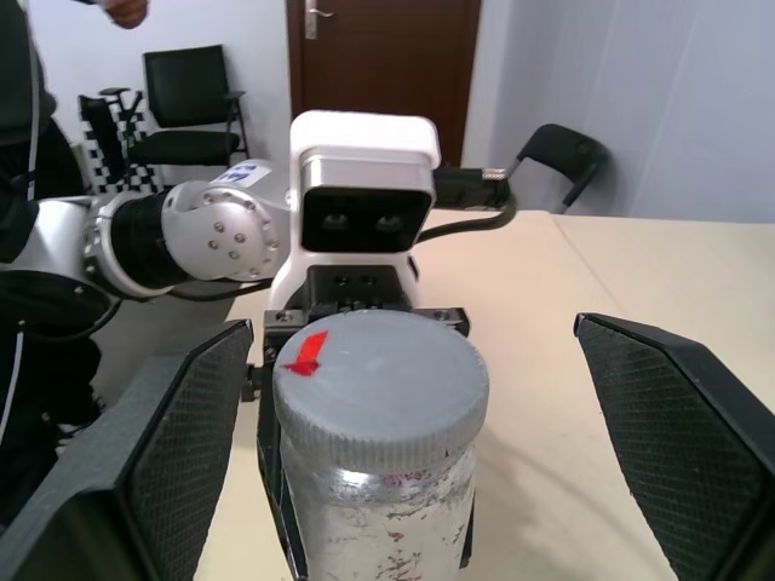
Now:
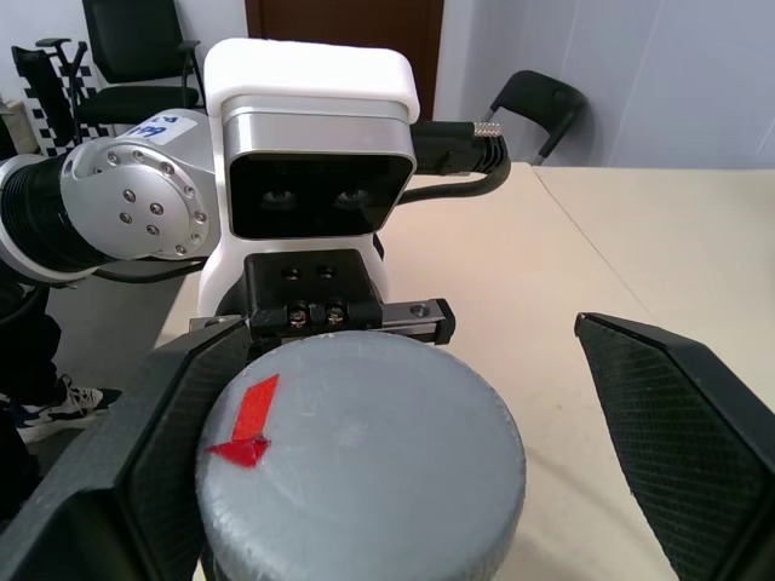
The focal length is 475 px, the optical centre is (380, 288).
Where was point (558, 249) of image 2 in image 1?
[575, 292]
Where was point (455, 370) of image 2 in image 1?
moved
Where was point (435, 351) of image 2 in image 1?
moved
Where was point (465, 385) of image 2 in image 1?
moved
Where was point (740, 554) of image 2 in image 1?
on the gripper
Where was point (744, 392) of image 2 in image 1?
on the gripper
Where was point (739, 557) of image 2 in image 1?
on the gripper
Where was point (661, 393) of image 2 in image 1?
on the gripper
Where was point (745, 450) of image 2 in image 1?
on the gripper
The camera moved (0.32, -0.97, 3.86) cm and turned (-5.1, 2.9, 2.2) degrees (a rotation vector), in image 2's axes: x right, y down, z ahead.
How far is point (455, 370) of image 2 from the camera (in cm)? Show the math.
Match in image 1: it moved, so can't triangulate
Depth ≈ 8.0 cm
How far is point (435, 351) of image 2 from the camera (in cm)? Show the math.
Match in image 1: it moved, so can't triangulate
Depth ≈ 8.2 cm
